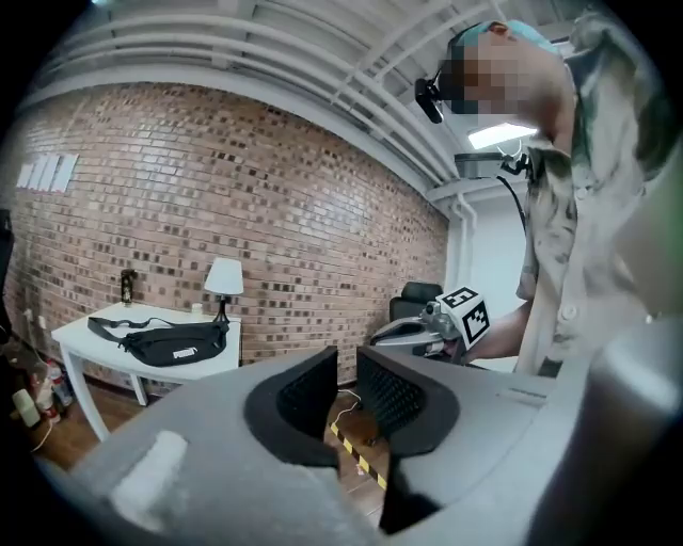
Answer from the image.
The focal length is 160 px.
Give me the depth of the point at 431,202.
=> 209 cm
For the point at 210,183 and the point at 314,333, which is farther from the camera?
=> The point at 314,333
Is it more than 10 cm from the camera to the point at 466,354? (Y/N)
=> Y
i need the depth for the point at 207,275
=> 80 cm
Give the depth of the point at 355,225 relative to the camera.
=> 138 cm
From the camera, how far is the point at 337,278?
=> 131 cm
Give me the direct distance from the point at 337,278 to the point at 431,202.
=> 188 cm
